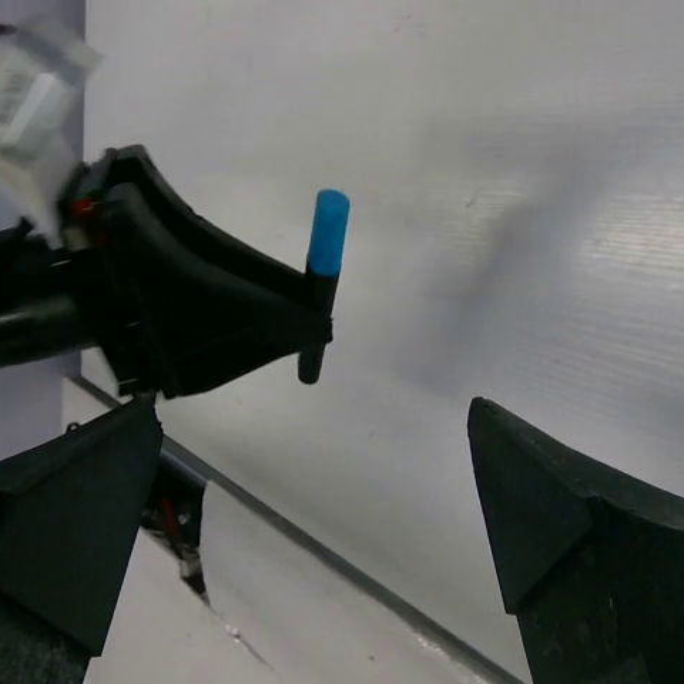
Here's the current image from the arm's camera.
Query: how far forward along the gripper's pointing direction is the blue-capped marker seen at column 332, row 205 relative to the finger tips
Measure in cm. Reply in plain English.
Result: For the fingertips to be even with the blue-capped marker seen at column 332, row 205, the arm must advance 13.8 centimetres.
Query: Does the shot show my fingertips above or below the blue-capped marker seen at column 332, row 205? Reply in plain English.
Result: In the shot, the fingertips are below the blue-capped marker seen at column 332, row 205.
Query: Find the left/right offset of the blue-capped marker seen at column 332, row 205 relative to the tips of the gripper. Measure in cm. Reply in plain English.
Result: The off-center distance of the blue-capped marker seen at column 332, row 205 from the gripper centerline is 0.4 centimetres to the right.
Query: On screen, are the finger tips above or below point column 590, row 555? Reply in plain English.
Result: The finger tips appear above point column 590, row 555 in the image.
